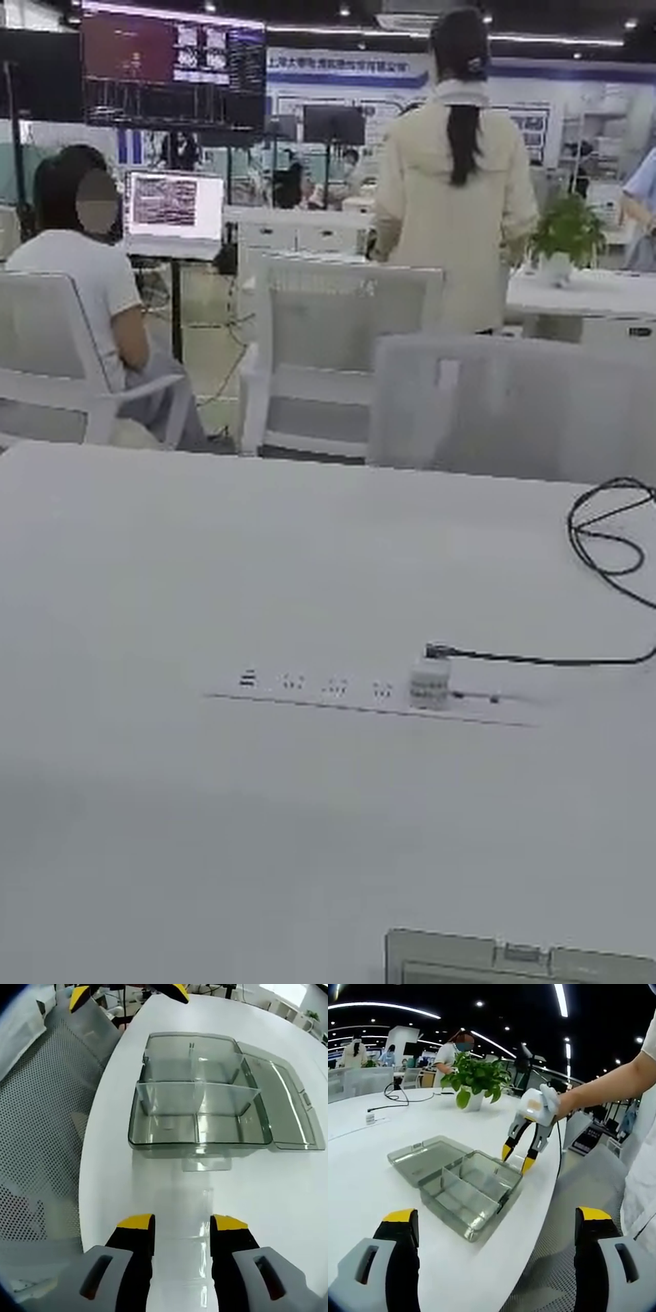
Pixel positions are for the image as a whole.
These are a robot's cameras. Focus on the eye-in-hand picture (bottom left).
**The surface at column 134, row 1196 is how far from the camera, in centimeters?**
14 cm, roughly.

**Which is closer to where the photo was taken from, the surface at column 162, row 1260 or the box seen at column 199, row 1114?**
The surface at column 162, row 1260 is closer to the camera.

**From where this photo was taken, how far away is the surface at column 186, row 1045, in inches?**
That's 7 in.

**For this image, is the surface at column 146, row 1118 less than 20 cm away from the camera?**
yes

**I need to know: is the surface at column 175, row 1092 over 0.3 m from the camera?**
no

